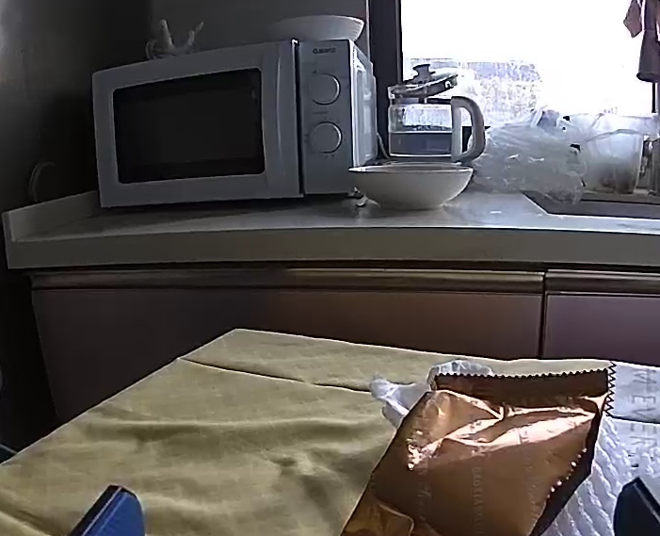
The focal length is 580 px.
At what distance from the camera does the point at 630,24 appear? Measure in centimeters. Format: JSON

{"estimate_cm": 88.8}

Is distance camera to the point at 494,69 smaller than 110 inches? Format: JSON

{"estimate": true}

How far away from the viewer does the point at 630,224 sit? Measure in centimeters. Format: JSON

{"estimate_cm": 66.1}

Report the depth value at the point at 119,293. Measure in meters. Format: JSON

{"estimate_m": 0.749}

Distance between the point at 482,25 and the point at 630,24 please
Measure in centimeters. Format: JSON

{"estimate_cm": 40.1}

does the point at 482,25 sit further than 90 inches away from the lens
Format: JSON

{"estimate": false}

